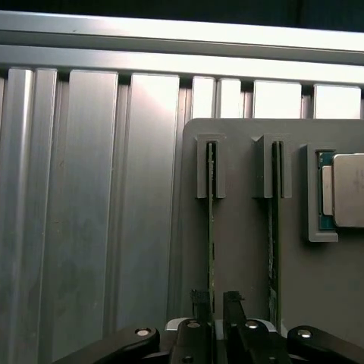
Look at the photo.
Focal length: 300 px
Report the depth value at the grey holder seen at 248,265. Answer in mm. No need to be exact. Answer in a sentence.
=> I'd estimate 178 mm.
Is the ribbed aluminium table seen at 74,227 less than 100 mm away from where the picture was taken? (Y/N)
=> N.
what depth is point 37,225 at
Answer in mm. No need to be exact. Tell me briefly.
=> Roughly 195 mm.
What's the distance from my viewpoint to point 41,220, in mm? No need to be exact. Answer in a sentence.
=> It's 195 mm away.
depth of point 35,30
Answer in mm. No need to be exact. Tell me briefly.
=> Maybe 199 mm.
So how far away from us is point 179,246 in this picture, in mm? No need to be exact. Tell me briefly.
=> Maybe 189 mm.
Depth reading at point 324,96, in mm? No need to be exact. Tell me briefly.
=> Maybe 189 mm.
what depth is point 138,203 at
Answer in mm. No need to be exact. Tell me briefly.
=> Roughly 192 mm from the viewpoint.
